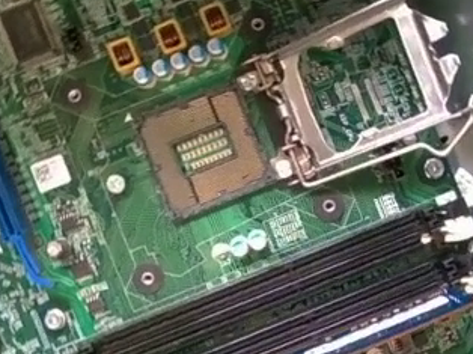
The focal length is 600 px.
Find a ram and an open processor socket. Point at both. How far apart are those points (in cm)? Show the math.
Ram: pixel (345, 344), depth: about 20.4 cm
Open processor socket: pixel (199, 154), depth: about 22.8 cm
Gap in the image plane: about 8.6 cm
Depth gap = 22.8 - 20.4 = 2.4 cm
Total distance = sqrt(gap in the image plane^2 + depth gap^2) = sqrt(8.6^2 + 2.4^2) = 8.9 cm
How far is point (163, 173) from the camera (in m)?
0.23
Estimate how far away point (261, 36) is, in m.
0.23
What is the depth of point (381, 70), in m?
0.23
